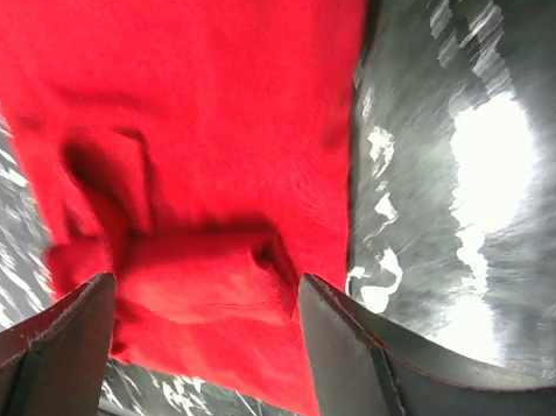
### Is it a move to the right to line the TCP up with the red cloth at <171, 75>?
No

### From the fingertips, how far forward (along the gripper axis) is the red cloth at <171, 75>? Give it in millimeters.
121

